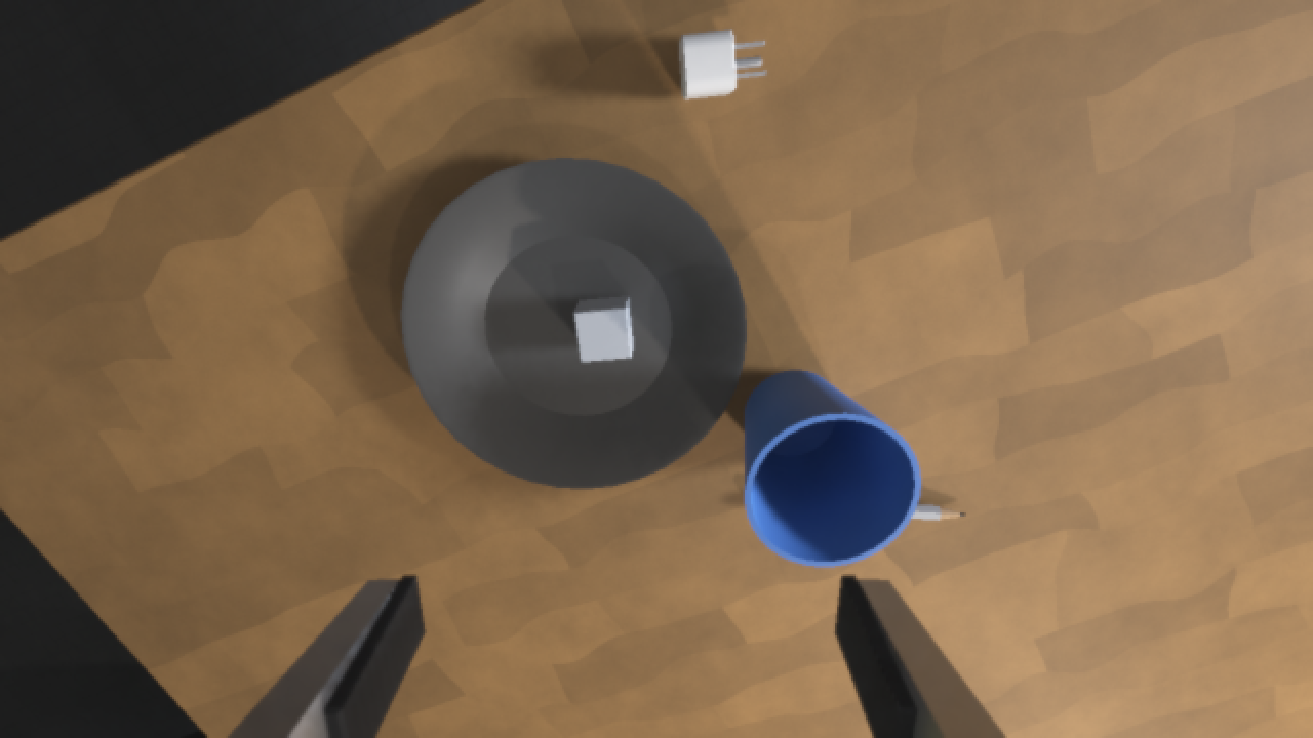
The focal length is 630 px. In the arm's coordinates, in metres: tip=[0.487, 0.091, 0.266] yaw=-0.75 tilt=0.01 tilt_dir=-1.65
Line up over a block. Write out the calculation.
Block: at (604, 329)
Going straight down, the gripper lands at: (645, 267)
Error right in the picture: about -0.023 m
Error up in the picture: about -0.028 m
Picture right, in the arm's axes = (cos(yaw), sin(yaw)) = (cos(-0.75), sin(-0.75)) = (0.732, -0.682)
Picture up, in the arm's axes = (-sin(yaw), cos(yaw)) = (0.682, 0.732)
Move = error right * picture right + error up * picture up = -0.023 * (0.732, -0.682) + (-0.028) * (0.682, 0.732) = (-0.036, -0.005) m
New position = tip + move = (0.487, 0.091) + (-0.036, -0.005) = (0.451, 0.086) m
Length of the move = sqrt((-0.036)^2 + (-0.005)^2) = 0.036 m
Lined up before moving (within 0.02 m)? 0.036 >= 0.02, so no
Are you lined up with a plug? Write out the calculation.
Plug: at (712, 64)
Going straight down, the gripper lands at: (645, 267)
Error right in the picture: about 0.032 m
Error up in the picture: about 0.099 m
Picture right, in the arm's axes = (cos(yaw), sin(yaw)) = (cos(-0.75), sin(-0.75)) = (0.732, -0.682)
Picture up, in the arm's axes = (-sin(yaw), cos(yaw)) = (0.682, 0.732)
Move = error right * picture right + error up * picture up = 0.032 * (0.732, -0.682) + 0.099 * (0.682, 0.732) = (0.091, 0.051) m
New position = tip + move = (0.487, 0.091) + (0.091, 0.051) = (0.578, 0.142) m
Length of the move = sqrt(0.091^2 + 0.051^2) = 0.104 m
Lined up (within 0.02 m)? 0.104 >= 0.02, so no
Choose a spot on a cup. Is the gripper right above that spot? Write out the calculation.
Cup: at (823, 472)
Going straight down, the gripper lands at: (645, 267)
Error right in the picture: about 0.105 m
Error up in the picture: about -0.118 m
Picture right, in the arm's axes = (cos(yaw), sin(yaw)) = (cos(-0.75), sin(-0.75)) = (0.732, -0.682)
Picture up, in the arm's axes = (-sin(yaw), cos(yaw)) = (0.682, 0.732)
Move = error right * picture right + error up * picture up = 0.105 * (0.732, -0.682) + (-0.118) * (0.682, 0.732) = (-0.004, -0.158) m
New position = tip + move = (0.487, 0.091) + (-0.004, -0.158) = (0.483, -0.067) m
Length of the move = sqrt((-0.004)^2 + (-0.158)^2) = 0.158 m
Lined up (within 0.02 m)? 0.158 >= 0.02, so no
